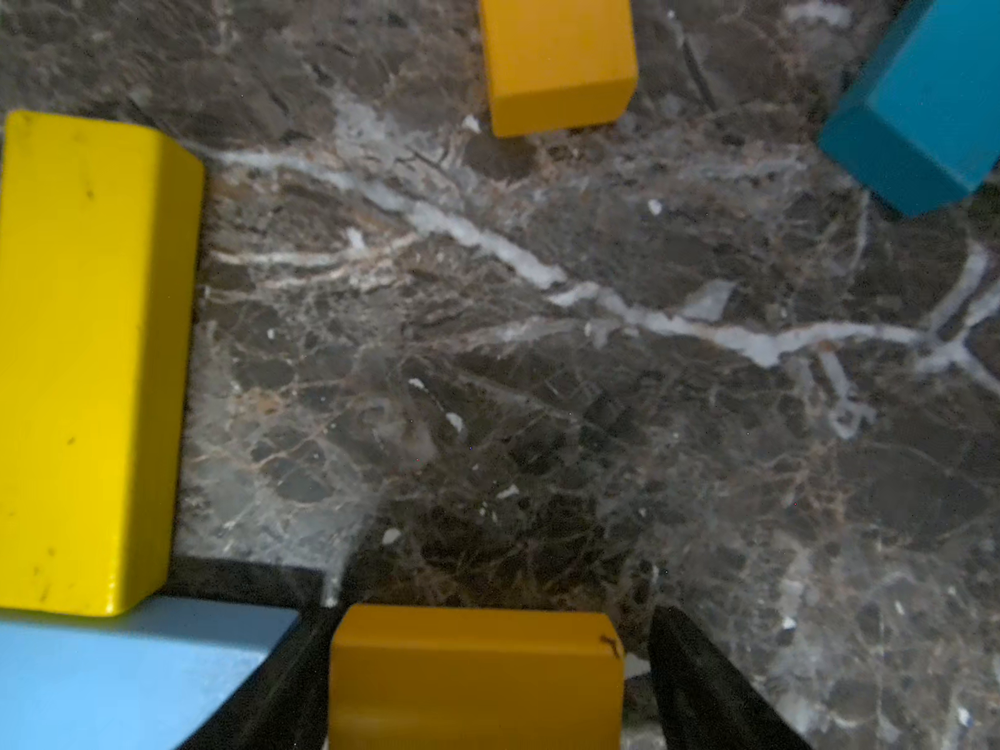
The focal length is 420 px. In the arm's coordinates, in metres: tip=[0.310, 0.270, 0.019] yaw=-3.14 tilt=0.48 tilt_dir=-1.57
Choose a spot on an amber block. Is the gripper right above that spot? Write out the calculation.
Amber block: at (477, 675)
Where the gripper would land: (494, 625)
Error right in the image ≈ -0.003 m
Error up in the image ≈ -0.002 m
Image right, in the arm's axes = (cos(yaw), sin(yaw)) = (cos(-3.14), sin(-3.14)) = (-1.000, -0.002)
Image up, in the arm's axes = (-sin(yaw), cos(yaw)) = (0.002, -1.000)
Move = error right × image right + error up × image up = -0.003 × (-1.000, -0.002) + (-0.002) × (0.002, -1.000) = (0.003, 0.002) m
New position = tip + move = (0.310, 0.270) + (0.003, 0.002) = (0.313, 0.272) m
Length of the move = √(0.003² + 0.002²) = 0.004 m
Lined up (within 0.02 m)? 0.004 < 0.02, so yes
